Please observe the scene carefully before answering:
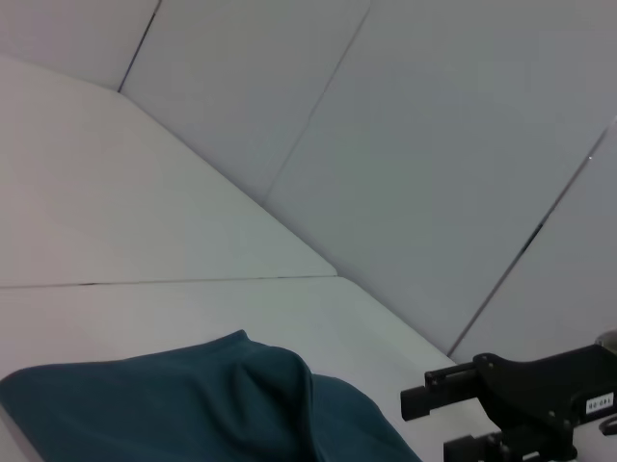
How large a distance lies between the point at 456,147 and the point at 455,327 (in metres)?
0.248

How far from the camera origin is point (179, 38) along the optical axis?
1.085m

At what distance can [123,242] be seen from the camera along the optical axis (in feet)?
1.896

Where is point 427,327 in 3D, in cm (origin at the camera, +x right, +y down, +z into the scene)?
(17.6, 13.0, 82.6)

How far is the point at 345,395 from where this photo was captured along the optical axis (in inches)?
19.90

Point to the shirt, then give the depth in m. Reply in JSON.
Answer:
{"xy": [194, 403], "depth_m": 0.389}

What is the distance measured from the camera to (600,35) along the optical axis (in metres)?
0.727

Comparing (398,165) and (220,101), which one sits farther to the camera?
(220,101)

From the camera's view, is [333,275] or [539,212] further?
[333,275]

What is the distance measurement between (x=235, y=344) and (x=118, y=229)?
0.202 metres

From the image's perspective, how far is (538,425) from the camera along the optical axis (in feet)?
1.176

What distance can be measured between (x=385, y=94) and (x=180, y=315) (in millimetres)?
510

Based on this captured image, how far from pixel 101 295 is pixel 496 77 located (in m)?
0.587

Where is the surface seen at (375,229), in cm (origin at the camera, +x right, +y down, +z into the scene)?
(10.9, -0.8, 87.2)

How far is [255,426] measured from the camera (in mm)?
399

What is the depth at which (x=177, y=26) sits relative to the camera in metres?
1.086

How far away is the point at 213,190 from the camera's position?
0.909 metres

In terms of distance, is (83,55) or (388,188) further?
(83,55)
